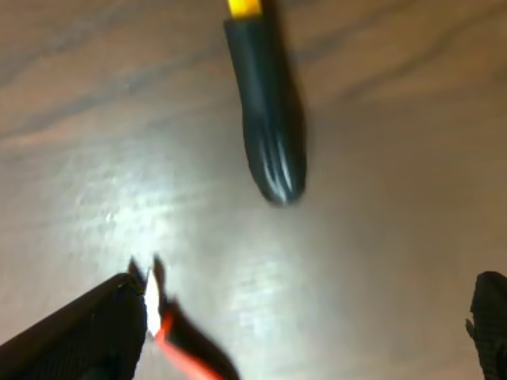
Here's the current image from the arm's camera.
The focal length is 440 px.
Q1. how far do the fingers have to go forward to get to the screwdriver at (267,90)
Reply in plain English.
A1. 8.3 cm.

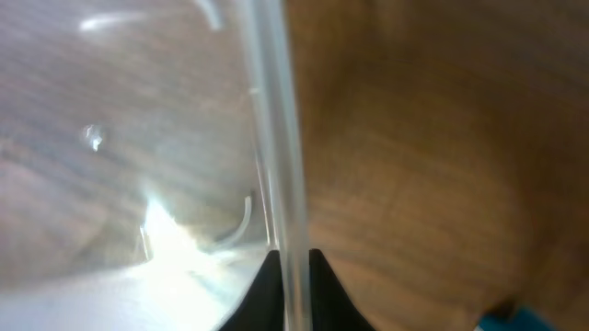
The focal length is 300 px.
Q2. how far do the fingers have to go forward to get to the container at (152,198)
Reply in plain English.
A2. 7.1 cm.

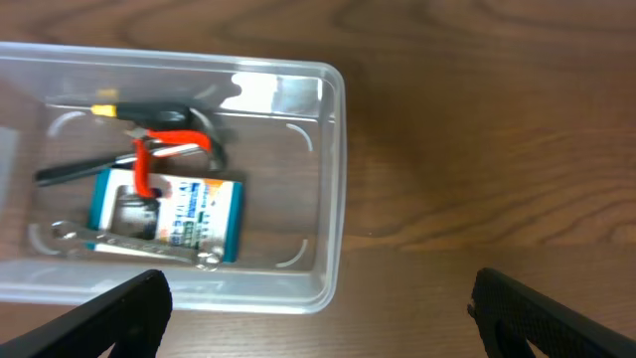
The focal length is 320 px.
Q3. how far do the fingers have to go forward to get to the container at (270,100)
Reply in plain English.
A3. 24.3 cm.

